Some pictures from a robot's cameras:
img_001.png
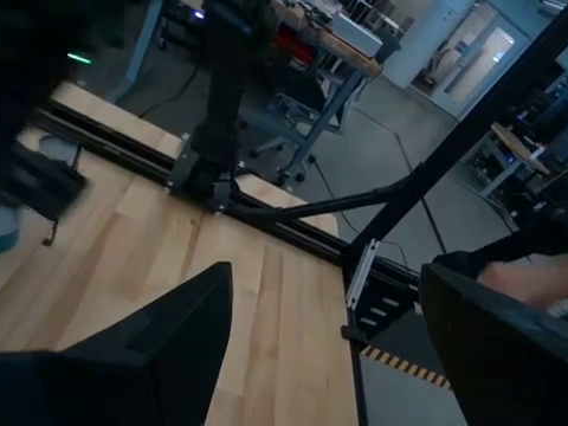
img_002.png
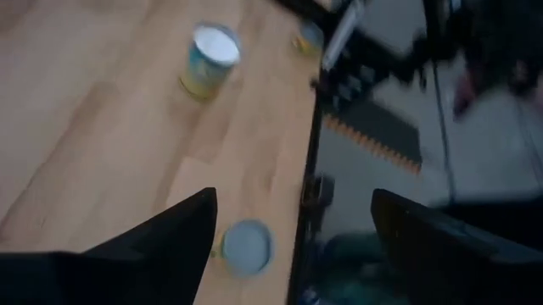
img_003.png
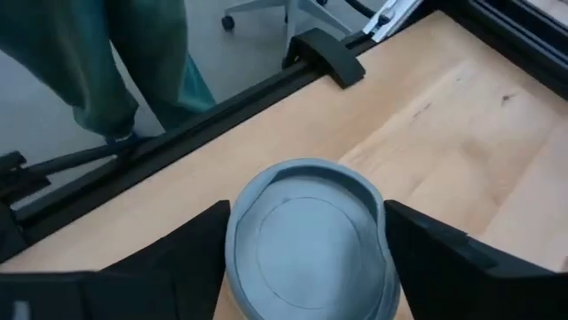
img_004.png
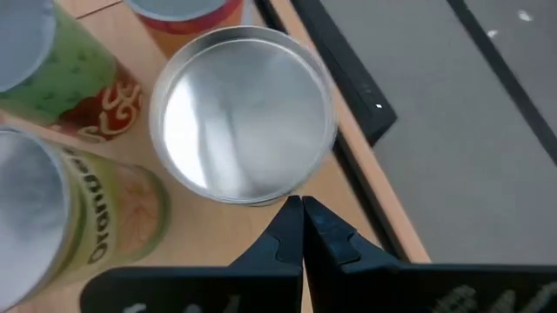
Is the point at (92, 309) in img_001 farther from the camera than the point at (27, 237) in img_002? yes
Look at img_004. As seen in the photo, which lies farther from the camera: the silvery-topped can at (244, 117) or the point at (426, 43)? the point at (426, 43)
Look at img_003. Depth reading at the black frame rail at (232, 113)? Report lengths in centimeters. 20.2 cm
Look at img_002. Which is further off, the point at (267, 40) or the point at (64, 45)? the point at (267, 40)
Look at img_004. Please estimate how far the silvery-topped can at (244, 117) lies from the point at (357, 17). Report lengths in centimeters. 133.5 cm
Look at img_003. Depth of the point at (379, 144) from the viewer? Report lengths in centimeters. 20.1 cm
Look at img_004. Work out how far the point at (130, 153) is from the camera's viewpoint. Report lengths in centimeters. 20.7 cm
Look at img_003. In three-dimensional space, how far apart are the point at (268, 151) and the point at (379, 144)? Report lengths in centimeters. 7.8 cm
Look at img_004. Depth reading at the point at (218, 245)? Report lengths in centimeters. 19.6 cm
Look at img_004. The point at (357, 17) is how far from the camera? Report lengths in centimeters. 124.4 cm
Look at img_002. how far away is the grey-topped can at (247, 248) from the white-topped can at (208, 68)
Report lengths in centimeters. 25.2 cm
